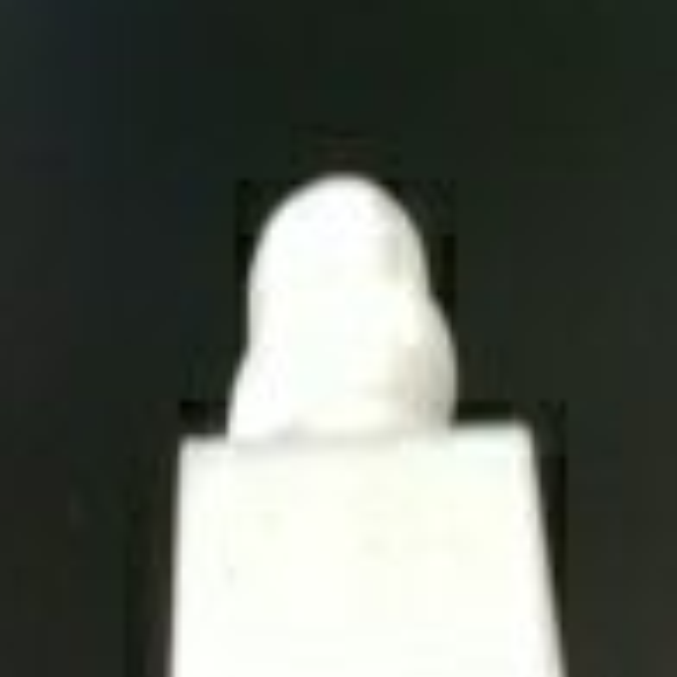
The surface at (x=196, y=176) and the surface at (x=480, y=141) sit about 64 mm from each other.
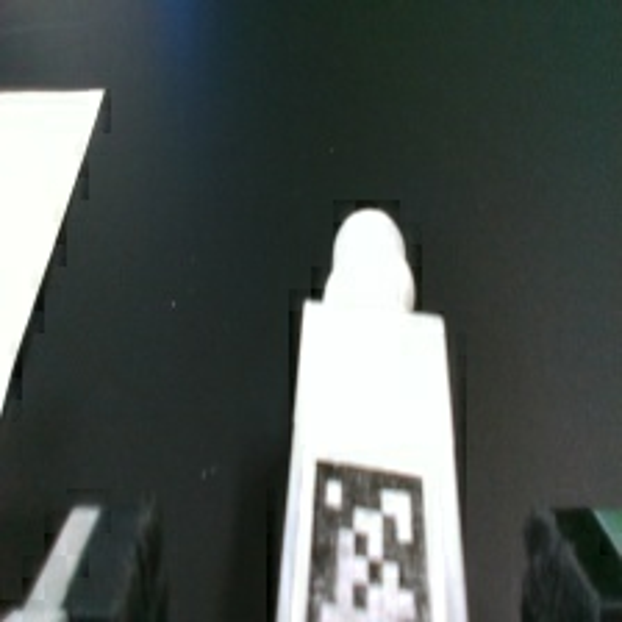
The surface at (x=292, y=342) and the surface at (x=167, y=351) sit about 37 mm from each other.
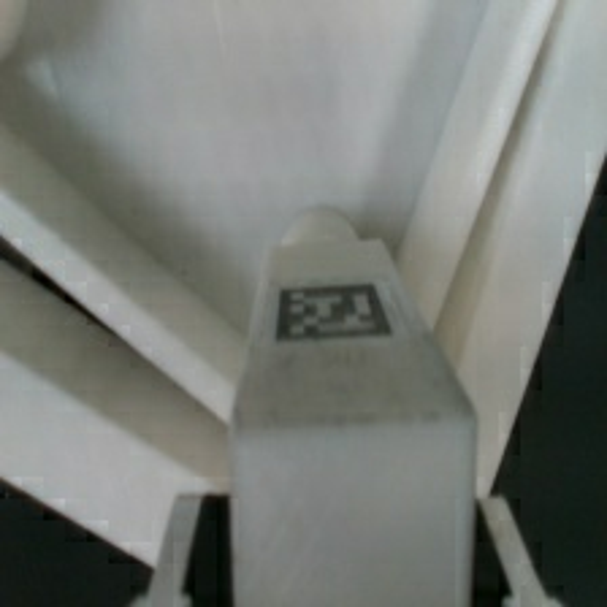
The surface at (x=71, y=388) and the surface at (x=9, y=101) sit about 48 mm from each other.
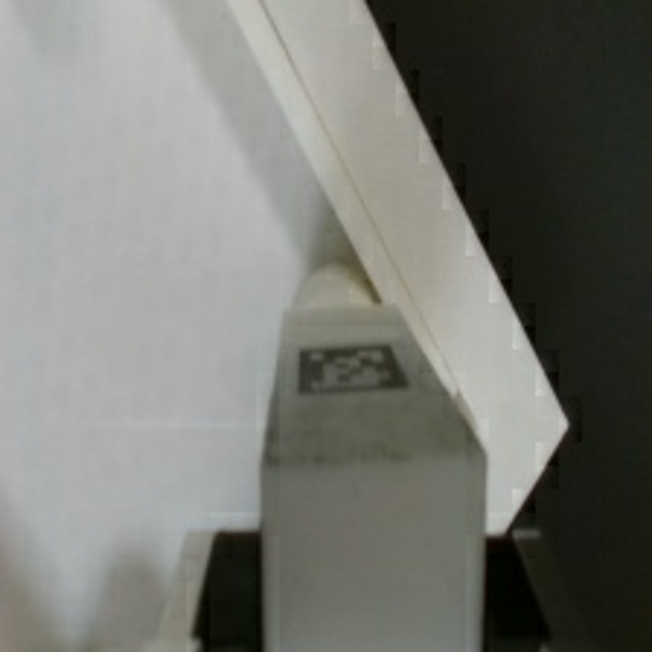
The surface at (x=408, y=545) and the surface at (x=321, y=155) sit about 77 mm from each other.
